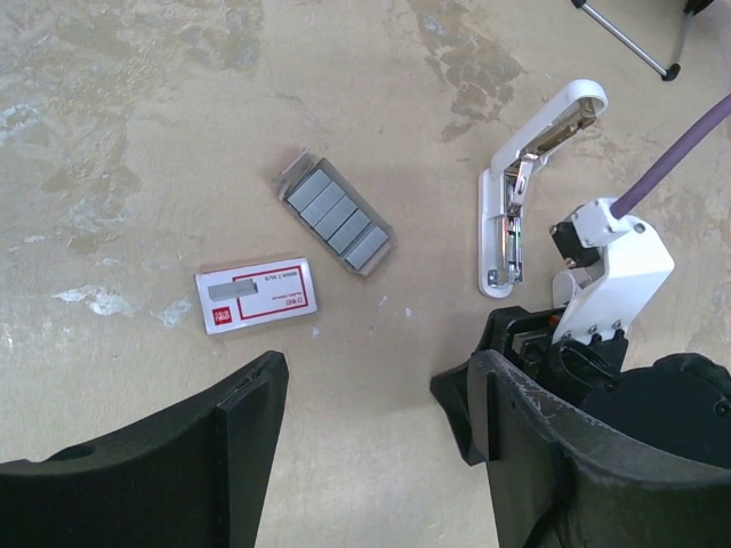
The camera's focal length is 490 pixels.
Let's figure out how wide the red-and-white box is. Around 0.035 m across.
